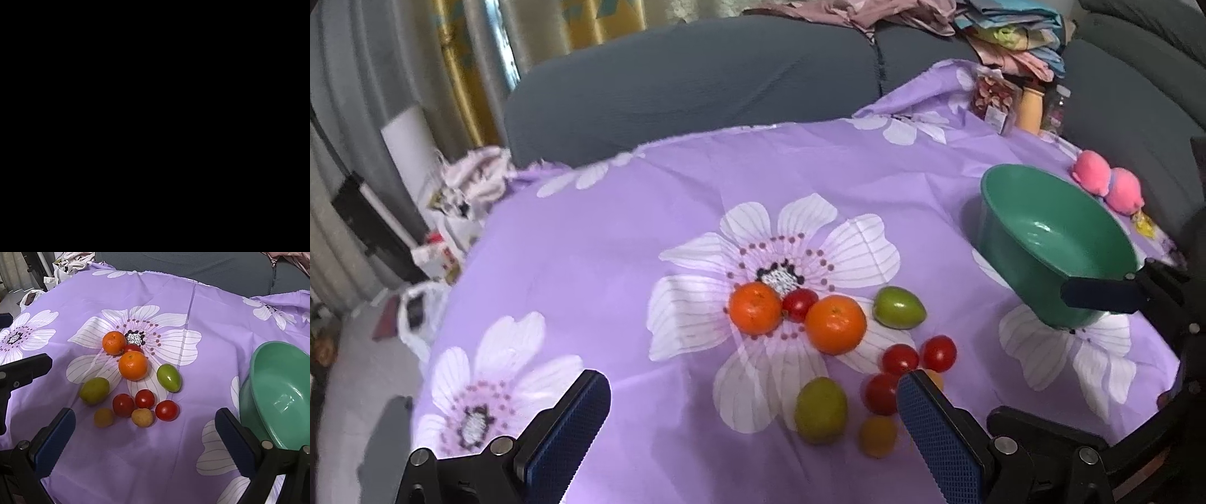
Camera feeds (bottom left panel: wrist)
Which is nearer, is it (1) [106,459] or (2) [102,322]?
(1) [106,459]

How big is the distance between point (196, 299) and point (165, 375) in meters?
0.295

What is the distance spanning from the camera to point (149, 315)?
1.052 feet

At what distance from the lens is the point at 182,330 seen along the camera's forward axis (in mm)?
288

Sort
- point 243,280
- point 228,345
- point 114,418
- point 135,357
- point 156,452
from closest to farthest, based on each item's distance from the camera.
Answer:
point 156,452 < point 114,418 < point 135,357 < point 228,345 < point 243,280

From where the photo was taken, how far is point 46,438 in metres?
0.069

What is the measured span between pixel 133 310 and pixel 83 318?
0.116 meters

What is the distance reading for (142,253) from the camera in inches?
20.45

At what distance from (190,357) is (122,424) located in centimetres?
15.1

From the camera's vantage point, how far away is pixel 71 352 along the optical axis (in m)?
0.253

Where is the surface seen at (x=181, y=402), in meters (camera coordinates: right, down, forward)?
(0.037, 0.035, 0.232)

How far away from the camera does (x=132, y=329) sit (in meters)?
0.300

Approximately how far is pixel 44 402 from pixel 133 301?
303 millimetres

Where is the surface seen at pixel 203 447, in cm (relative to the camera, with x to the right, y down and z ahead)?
(5.8, 8.5, 18.3)

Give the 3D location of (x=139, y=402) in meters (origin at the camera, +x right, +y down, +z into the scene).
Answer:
(-0.021, 0.032, 0.218)

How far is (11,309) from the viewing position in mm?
1115

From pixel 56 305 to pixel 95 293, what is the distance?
121mm

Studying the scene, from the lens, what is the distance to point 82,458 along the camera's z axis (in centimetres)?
16.1

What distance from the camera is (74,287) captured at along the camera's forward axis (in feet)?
1.460

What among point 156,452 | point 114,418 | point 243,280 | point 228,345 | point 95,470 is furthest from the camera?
point 243,280

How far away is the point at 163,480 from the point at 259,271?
0.661 m

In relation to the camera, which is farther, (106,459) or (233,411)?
(233,411)

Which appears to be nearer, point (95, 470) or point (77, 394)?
point (95, 470)
